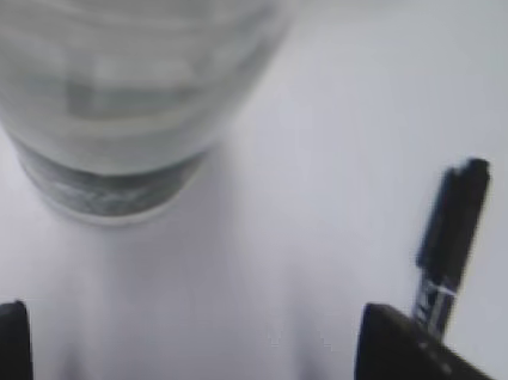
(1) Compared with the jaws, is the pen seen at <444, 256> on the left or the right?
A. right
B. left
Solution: A
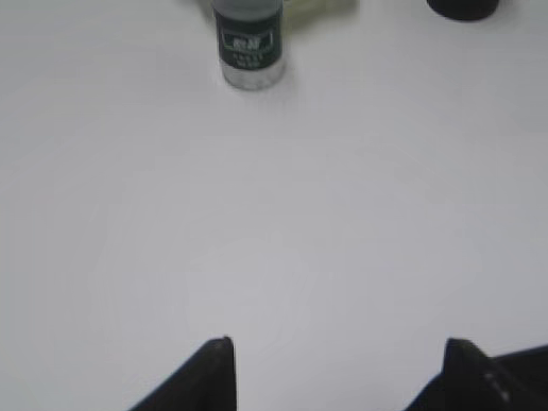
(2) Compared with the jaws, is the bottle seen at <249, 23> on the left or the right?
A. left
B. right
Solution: A
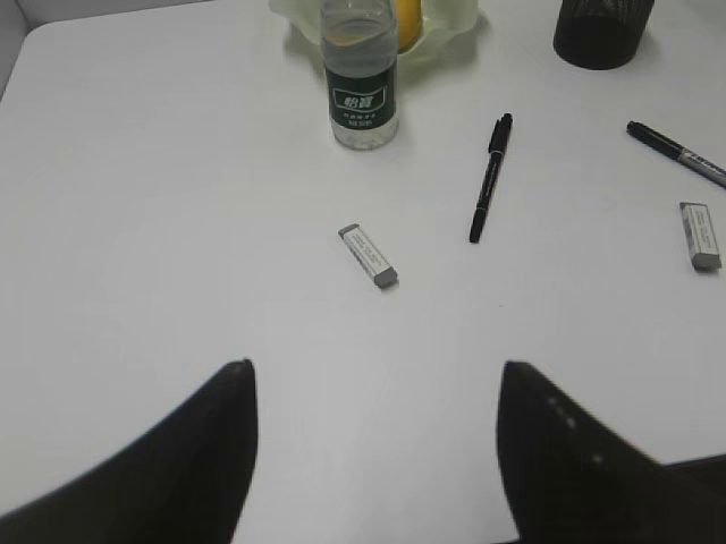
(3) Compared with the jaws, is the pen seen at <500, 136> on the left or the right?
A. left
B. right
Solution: B
